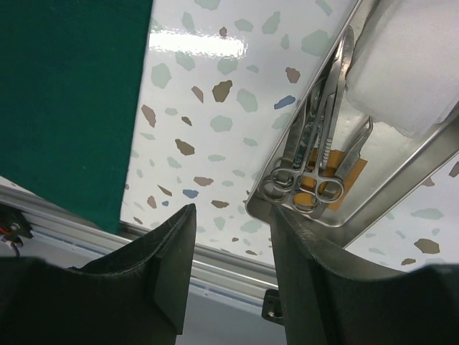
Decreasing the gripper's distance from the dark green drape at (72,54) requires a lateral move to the left.
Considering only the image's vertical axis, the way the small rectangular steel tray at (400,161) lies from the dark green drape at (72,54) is down.
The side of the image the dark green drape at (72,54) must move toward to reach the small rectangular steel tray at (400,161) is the right.
